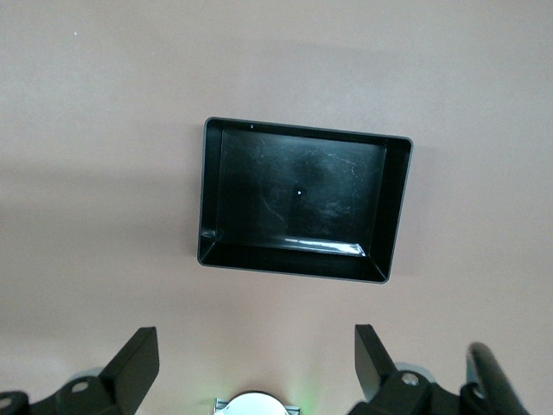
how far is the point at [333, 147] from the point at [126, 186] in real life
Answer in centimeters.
around 39.4 cm

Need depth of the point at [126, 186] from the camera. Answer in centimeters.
around 63.1 cm

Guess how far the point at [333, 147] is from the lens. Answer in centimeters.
around 60.8 cm

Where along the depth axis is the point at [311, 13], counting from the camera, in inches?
around 22.1 in

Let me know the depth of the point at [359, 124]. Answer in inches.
around 23.6 in

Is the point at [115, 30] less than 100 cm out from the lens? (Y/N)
Y

